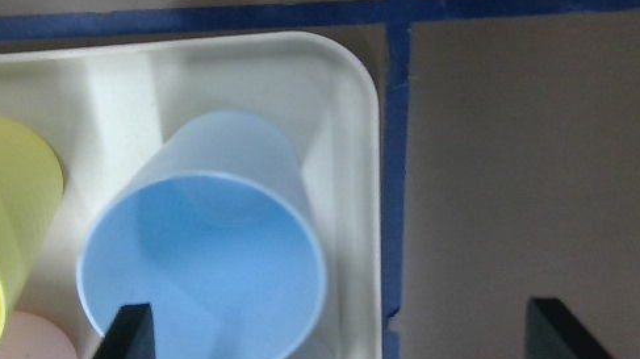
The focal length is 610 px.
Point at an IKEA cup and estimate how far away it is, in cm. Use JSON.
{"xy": [208, 238], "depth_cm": 26.2}
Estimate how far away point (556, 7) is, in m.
0.264
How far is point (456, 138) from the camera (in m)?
0.284
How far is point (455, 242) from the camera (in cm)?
30.4
